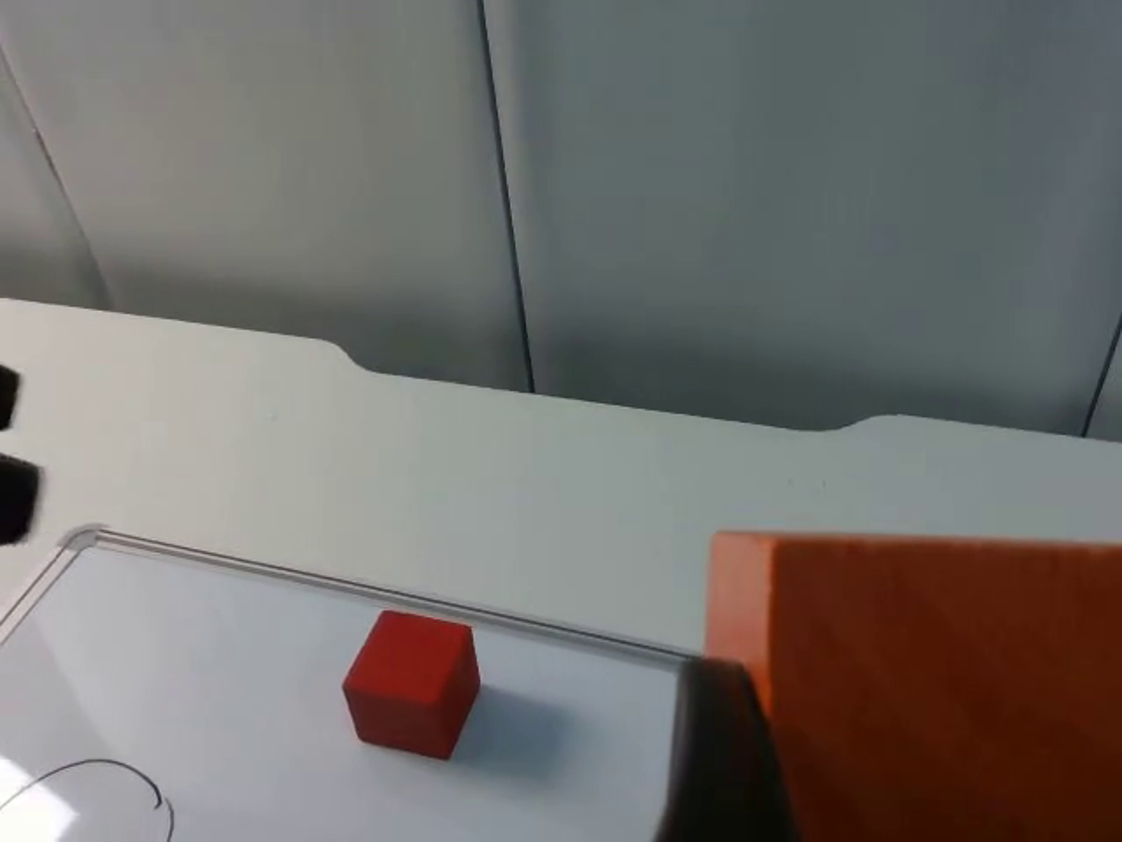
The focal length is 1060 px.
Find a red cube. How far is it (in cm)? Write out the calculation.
Pixel: (411, 685)
Edge pixels: (397, 747), (426, 617)
Size in pixels = √((426 - 397)² + (747 - 617)²) = 133 px
Real size ≈ 6.7 cm
Depth = focal length · real size / size in pixels = 1060 · 6.7 / 133 = 53.4 cm
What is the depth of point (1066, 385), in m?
0.708
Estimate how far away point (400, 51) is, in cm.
69.1
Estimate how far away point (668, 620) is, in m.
0.610
